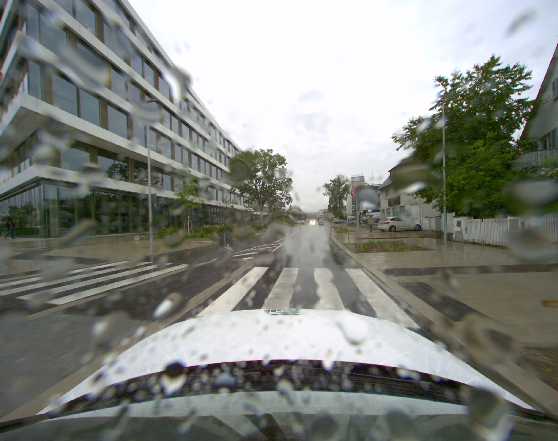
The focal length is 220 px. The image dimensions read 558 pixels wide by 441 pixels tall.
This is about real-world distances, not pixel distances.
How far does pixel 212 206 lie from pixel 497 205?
47.2m

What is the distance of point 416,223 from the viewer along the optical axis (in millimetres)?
22504

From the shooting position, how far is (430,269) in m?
6.25

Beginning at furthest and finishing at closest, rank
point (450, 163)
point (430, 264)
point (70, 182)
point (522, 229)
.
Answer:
point (70, 182) > point (450, 163) > point (522, 229) > point (430, 264)

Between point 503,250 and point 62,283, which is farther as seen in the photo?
point 503,250

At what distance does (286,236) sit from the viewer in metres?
20.0

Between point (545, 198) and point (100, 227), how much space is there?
45.6 meters

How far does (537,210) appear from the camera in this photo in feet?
24.9

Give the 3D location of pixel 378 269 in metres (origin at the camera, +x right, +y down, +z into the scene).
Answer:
(3.01, 1.48, 6.71)

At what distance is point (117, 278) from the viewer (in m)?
5.84

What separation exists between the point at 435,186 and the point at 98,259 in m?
17.2

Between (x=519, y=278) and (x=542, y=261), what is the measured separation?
2729mm

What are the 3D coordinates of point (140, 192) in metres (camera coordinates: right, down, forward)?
(-18.29, -3.69, 29.31)

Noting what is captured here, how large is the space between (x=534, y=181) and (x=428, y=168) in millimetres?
10303

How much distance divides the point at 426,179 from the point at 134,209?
51678 mm

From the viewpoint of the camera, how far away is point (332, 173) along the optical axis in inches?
463

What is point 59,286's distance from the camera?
5216 mm

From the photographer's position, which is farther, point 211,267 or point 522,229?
point 522,229

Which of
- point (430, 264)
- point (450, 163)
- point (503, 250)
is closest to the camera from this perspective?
point (430, 264)

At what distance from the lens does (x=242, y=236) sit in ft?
70.2

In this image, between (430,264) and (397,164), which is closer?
(430,264)

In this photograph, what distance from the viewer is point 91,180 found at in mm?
22439

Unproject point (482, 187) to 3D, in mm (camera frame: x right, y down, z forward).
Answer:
(12088, -1898, 13271)
